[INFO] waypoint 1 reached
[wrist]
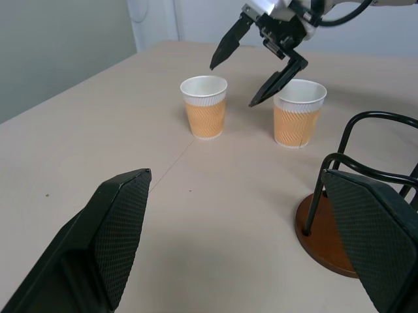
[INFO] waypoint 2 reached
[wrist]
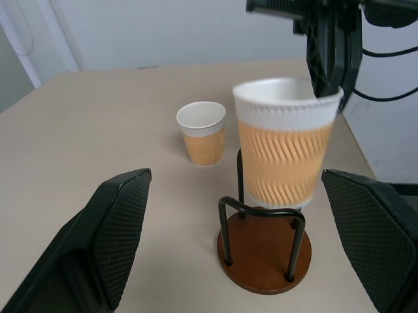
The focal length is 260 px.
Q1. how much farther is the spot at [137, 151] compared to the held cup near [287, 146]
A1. 10.5 inches.

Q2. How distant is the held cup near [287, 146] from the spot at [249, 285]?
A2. 6.1 inches.

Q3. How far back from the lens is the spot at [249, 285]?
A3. 9.9 inches.

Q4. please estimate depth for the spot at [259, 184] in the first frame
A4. 13.3 inches.

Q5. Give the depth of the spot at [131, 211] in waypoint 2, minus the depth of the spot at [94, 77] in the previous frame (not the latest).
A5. -23.6 inches.

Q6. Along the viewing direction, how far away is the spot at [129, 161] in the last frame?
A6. 16.7 inches.

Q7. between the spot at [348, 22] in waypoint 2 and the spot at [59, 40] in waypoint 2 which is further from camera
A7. The spot at [59, 40] in waypoint 2.

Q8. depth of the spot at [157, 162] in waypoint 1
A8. 15.3 inches.

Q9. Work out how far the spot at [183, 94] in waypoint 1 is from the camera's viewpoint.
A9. 14.7 inches.

